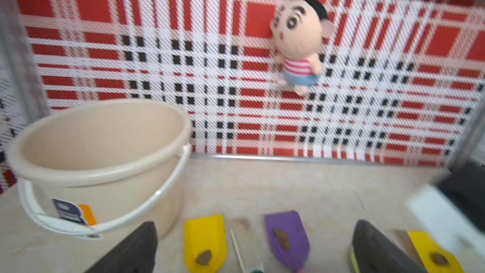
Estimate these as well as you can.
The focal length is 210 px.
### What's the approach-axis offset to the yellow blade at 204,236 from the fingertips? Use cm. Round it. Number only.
17

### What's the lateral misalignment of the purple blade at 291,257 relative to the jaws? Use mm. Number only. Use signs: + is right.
65

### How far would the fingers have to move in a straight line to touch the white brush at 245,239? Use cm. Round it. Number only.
32

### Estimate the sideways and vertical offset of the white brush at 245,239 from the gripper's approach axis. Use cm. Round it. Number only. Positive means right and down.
[-1, 27]

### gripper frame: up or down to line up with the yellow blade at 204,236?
down

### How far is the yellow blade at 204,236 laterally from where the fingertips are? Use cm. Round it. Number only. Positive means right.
-8

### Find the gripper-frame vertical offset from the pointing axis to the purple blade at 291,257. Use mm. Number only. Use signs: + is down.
269

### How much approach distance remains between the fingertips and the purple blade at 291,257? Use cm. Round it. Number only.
15

